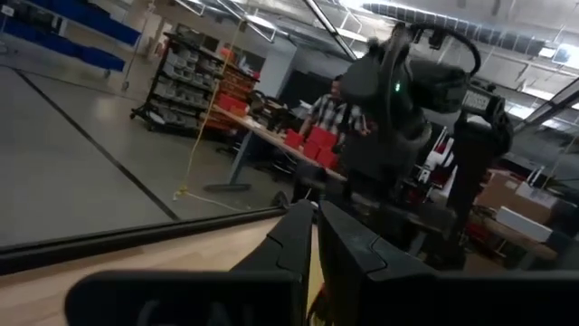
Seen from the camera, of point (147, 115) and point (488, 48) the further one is point (147, 115).
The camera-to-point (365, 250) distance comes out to 0.07 meters.
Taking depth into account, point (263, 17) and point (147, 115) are 2.49 meters apart.
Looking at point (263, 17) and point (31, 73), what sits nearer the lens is point (31, 73).
